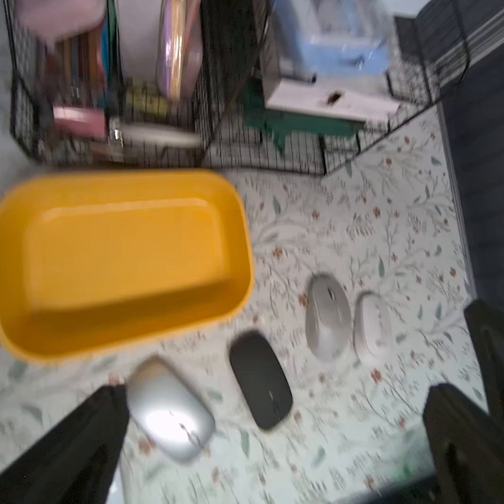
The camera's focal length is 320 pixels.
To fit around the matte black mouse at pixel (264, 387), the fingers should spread 2.2 inches.
